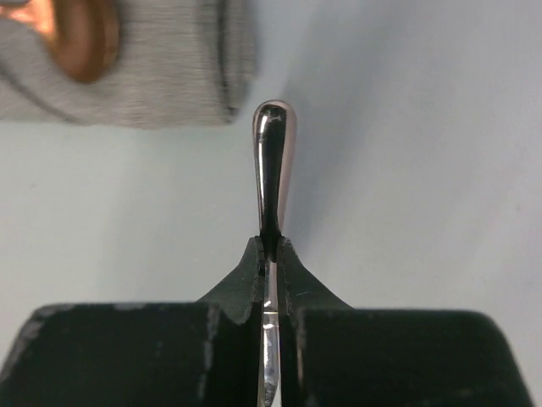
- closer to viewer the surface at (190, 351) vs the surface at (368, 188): The surface at (190, 351)
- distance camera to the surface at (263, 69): 16.5 centimeters
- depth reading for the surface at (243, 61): 15.9 centimeters
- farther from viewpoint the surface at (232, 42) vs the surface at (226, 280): The surface at (232, 42)
